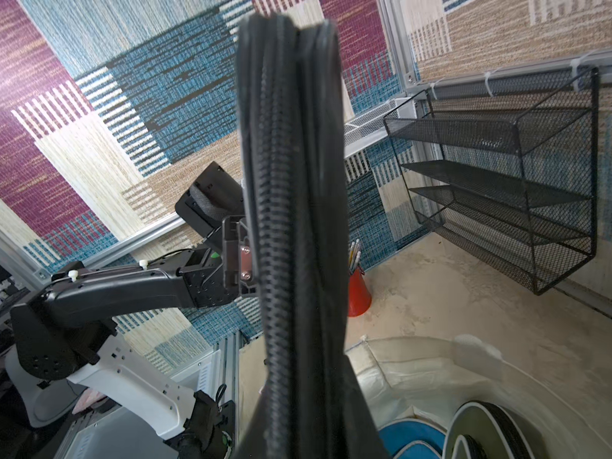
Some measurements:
Question: Is pixel (396, 46) less than 100 centimeters away from where the picture was taken? Reply YES or NO.
Answer: YES.

Question: Distance between pixel (610, 374) and pixel (127, 178) please
Answer: Around 94.7 centimeters.

Question: Could you check which is nearer to the camera, pixel (610, 374) or pixel (441, 314)?
Answer: Pixel (610, 374).

Question: Pixel (451, 324) is how far from the camera?
Answer: Around 54.2 centimeters.

Question: Pixel (127, 178) — depth?
Answer: Around 60.9 centimeters.

Question: Looking at this photo, what's the depth of pixel (251, 357)?
Answer: Around 72.5 centimeters.

Question: Work out how far pixel (165, 95) is from the camera's viewpoint.
Answer: Around 56.8 centimeters.

Question: Distance of pixel (441, 314) relative to pixel (165, 95)?
Answer: Around 75.9 centimeters.

